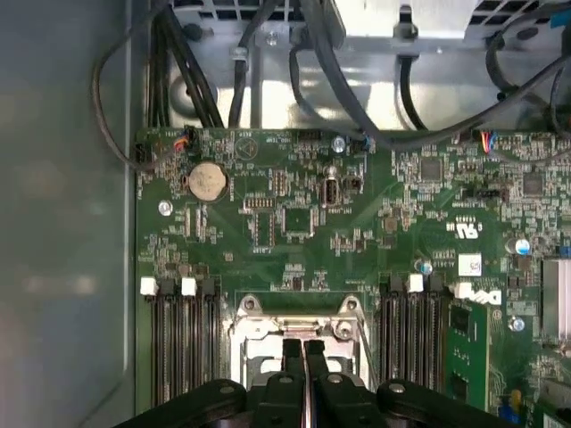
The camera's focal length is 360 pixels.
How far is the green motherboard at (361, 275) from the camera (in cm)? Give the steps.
Physical size ~ 22.8 cm
Edge pixels: (136, 273), (560, 277)
Size in pixels = sqrt((560 - 136)**2 + (277 - 273)**2) = 424 px
Depth = focal length * physical size / size in pixels = 360 * 22.8 / 424 = 19.4 cm
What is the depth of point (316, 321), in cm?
18.9
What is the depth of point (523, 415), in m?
0.181
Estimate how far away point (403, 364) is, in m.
0.193
